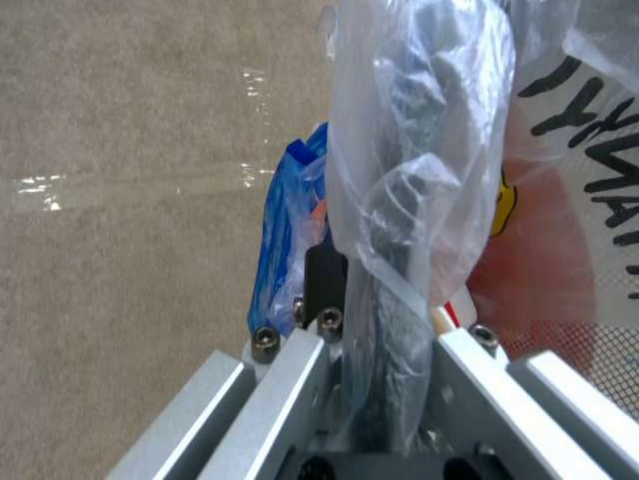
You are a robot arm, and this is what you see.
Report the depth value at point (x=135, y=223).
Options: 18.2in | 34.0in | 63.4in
18.2in
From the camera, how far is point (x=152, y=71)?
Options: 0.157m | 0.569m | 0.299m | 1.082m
0.569m
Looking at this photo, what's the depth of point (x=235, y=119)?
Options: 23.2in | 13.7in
23.2in
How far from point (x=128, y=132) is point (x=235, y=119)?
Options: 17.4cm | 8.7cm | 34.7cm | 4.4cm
17.4cm
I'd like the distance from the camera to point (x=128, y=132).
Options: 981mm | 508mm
508mm
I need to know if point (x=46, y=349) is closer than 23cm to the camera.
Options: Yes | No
No
